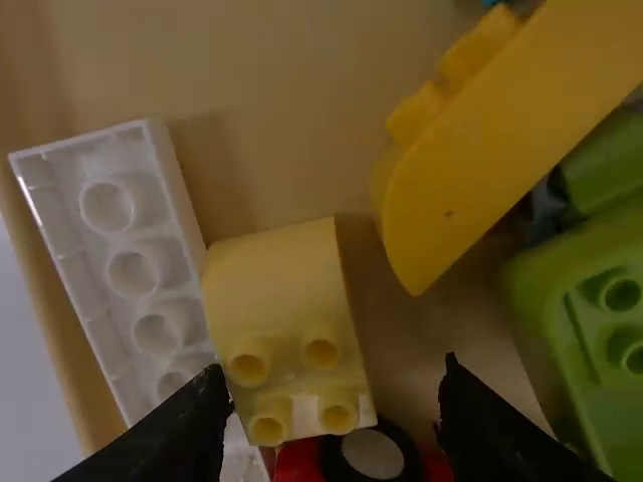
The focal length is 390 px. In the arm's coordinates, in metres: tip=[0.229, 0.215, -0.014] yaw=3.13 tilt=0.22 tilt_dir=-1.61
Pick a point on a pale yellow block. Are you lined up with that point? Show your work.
Pale yellow block: pixel (275, 300)
Where the gripper would land: (332, 387)
Gap right in the picture ≈ -0.011 m
Gap up in the picture ≈ 0.026 m
Picture right, in the arm's axes = (cos(yaw), sin(yaw)) = (cos(3.13), sin(3.13)) = (-1.000, 0.012)
Picture up, in the arm's axes = (-sin(yaw), cos(yaw)) = (-0.012, -1.000)
Move = gap right × picture right + gap up × picture up = -0.011 × (-1.000, 0.012) + 0.026 × (-0.012, -1.000) = (0.011, -0.026) m
Goal = tip + move = (0.229, 0.215) + (0.011, -0.026) = (0.240, 0.189) m
Distance to move = √(0.011² + (-0.026)²) = 0.028 m
Lined up (within 0.02 m)? 0.028 ≥ 0.02, so no
